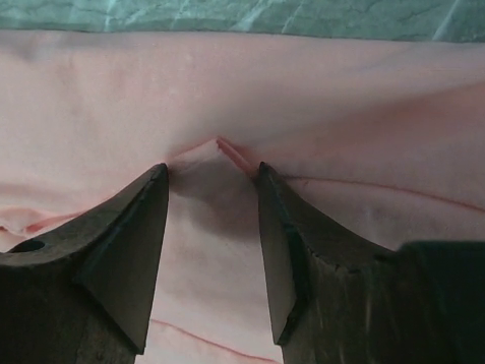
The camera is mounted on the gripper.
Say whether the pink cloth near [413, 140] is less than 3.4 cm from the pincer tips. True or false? False.
